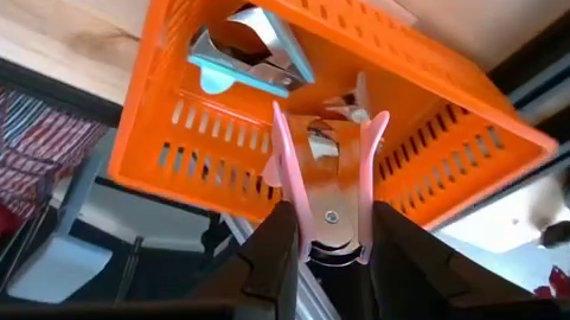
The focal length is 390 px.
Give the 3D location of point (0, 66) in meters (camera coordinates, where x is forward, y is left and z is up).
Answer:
(0.194, 0.142, 0.047)

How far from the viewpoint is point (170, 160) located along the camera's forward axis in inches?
7.10

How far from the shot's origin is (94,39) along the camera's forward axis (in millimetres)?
182

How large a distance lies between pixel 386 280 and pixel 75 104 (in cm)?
19.3

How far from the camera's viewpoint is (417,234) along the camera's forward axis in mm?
83

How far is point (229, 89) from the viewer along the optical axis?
19.5 cm

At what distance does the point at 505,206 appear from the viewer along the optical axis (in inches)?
10.86

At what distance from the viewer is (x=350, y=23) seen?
0.397ft

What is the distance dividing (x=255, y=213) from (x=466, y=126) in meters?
0.110

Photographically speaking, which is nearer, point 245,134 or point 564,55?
point 564,55

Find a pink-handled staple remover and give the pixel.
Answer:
(325, 164)

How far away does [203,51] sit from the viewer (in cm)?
15.9

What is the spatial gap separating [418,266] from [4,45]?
21.4cm

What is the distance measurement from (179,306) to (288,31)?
5.69 inches

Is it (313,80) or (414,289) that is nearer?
(414,289)

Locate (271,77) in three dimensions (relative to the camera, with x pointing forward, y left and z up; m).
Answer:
(0.175, 0.006, 0.038)

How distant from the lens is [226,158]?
0.196 metres

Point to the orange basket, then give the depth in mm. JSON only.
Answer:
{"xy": [436, 177], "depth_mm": 192}

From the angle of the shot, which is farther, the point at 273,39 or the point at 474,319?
the point at 273,39
